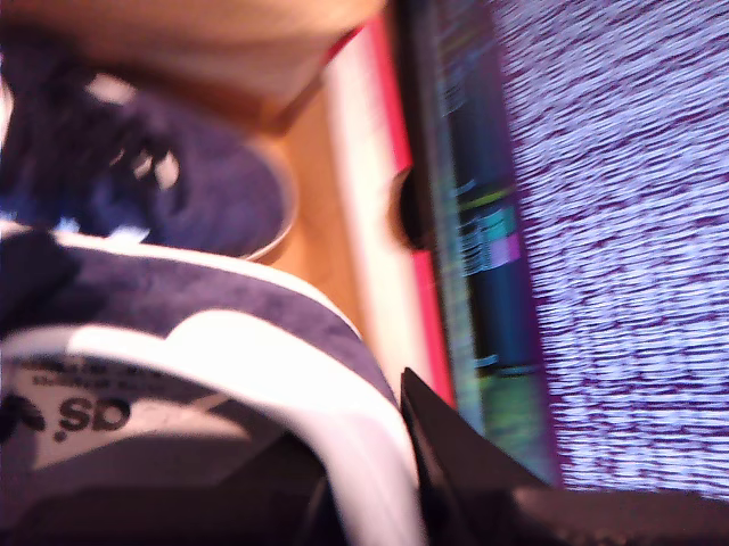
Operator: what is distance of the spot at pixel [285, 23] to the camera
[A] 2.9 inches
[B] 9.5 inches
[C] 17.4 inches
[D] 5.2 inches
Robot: B
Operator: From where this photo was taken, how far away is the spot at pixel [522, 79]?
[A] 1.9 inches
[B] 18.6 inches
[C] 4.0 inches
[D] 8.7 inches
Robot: D
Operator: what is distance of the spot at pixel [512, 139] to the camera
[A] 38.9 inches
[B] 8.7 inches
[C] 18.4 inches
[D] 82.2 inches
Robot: B
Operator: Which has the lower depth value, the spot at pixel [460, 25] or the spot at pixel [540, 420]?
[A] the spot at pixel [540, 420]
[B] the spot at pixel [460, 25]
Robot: A
